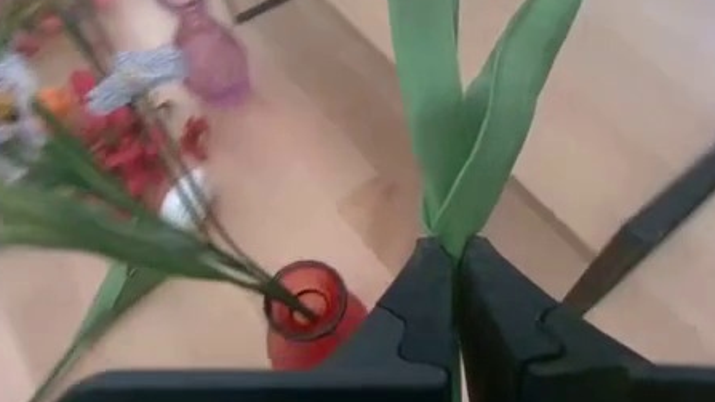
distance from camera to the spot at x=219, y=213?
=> About 41.5 cm from the camera.
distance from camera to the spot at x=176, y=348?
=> About 36.4 cm from the camera.
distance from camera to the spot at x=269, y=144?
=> About 44.7 cm from the camera.
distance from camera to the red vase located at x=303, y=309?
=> About 27.4 cm from the camera.
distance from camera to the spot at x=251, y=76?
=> About 48.5 cm from the camera.
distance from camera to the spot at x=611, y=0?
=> About 31.5 cm from the camera.
